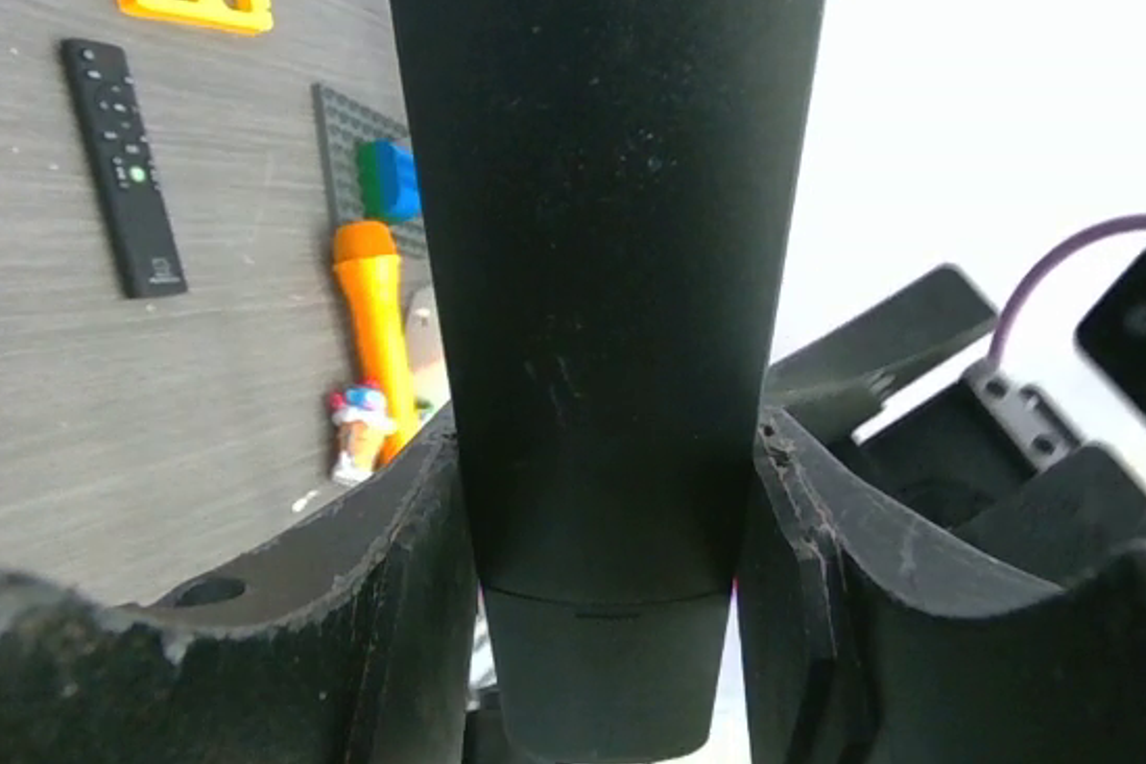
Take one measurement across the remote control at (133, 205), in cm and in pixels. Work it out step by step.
Physical span ≈ 15.0 cm
Opposite edges: (90, 42), (157, 295)
Span in the image = sqrt((157 - 90)^2 + (295 - 42)^2) = 262 px
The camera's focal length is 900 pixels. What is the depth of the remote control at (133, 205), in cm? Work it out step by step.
Distance from the camera = focal length * physical span / span in the image = 900 * 15.0 / 262 = 51.5 cm
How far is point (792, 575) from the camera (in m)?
0.095
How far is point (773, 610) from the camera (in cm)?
10.9
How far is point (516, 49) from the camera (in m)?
0.084
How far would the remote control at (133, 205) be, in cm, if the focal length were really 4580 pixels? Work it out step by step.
Distance from the camera = focal length * physical span / span in the image = 4580 * 15.0 / 262 = 262.2 cm
